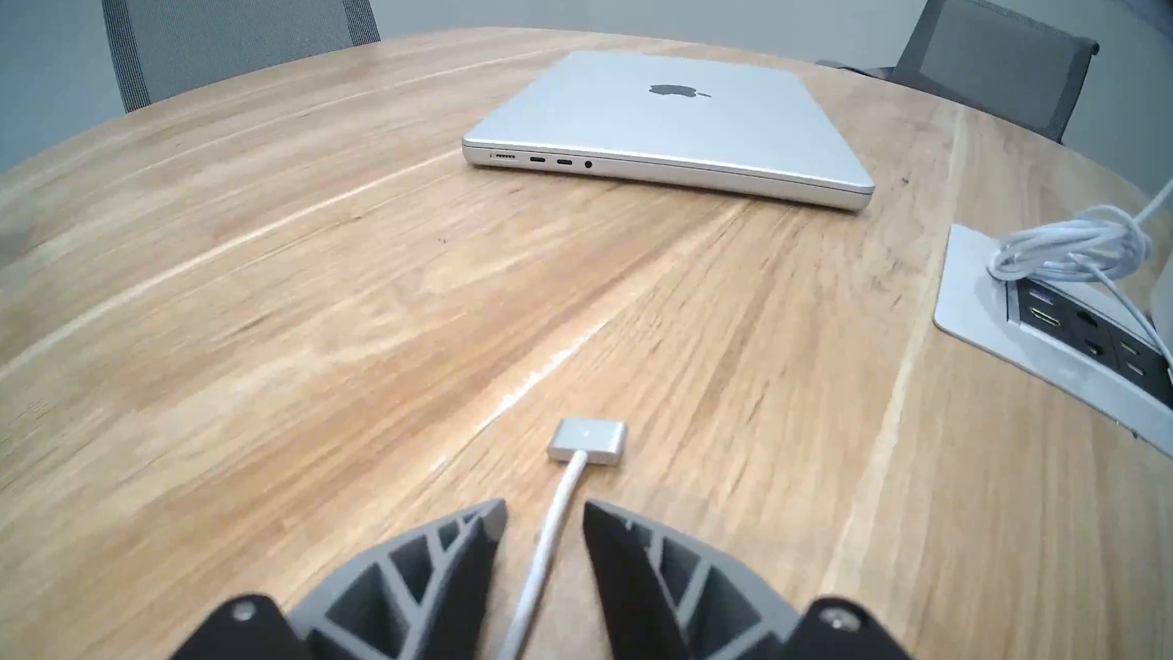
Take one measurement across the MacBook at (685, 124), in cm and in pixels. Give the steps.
Real size: about 21.9 cm
Opposite edges: (503, 103), (847, 143)
Size in the image = sqrt((847 - 503)^2 + (143 - 103)^2) = 346 px
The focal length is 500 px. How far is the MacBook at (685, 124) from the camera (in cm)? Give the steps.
Depth = focal length * real size / size in the image = 500 * 21.9 / 346 = 31.6 cm
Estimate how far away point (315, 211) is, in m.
0.244
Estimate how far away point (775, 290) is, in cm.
18.9
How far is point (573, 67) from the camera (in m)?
0.409
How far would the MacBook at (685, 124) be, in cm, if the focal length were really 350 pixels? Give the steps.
Depth = focal length * real size / size in the image = 350 * 21.9 / 346 = 22.2 cm
